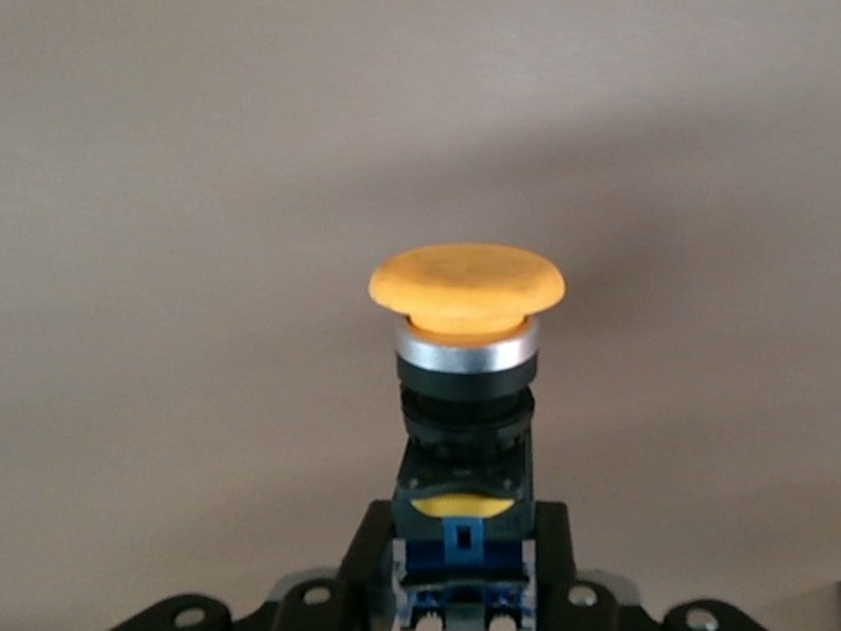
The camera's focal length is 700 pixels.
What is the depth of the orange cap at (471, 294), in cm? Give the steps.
Physical size ≈ 3.9 cm
Edges: (370, 294), (563, 294)
Apparent size = 563 − 370 = 193 px
Depth = focal length × physical size ÷ apparent size = 700 × 3.9 ÷ 193 = 14.1 cm
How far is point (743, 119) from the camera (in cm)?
38.6
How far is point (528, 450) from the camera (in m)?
0.148
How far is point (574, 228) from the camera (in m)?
0.408
